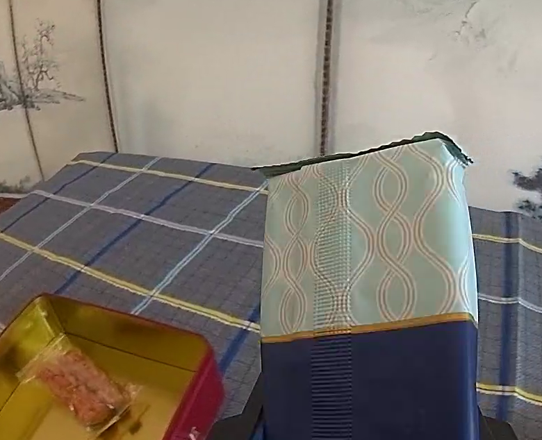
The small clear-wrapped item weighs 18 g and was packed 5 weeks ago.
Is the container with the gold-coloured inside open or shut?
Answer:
Open
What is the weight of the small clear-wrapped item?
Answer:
18 g
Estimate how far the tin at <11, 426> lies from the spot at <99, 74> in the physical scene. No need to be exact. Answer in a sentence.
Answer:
The Euclidean distance from the spot at <99, 74> to the tin at <11, 426> measures 79 cm.
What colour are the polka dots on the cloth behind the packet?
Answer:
The cloth doesn't have polka dots; it has a checked pattern of crossing lines.
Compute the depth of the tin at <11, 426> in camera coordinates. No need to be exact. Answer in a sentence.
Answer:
From the lens, the tin at <11, 426> is about 27 cm away.
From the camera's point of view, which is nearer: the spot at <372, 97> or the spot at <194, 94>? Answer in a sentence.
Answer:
Comparing how far the spot at <372, 97> and the spot at <194, 94> are from the camera, the nearer is the spot at <372, 97>.
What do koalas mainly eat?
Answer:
Koalas mainly eat eucalyptus leaves.
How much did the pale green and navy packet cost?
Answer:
I can't tell the packet's price from the photo.
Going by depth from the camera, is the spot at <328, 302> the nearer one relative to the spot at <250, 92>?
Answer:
yes
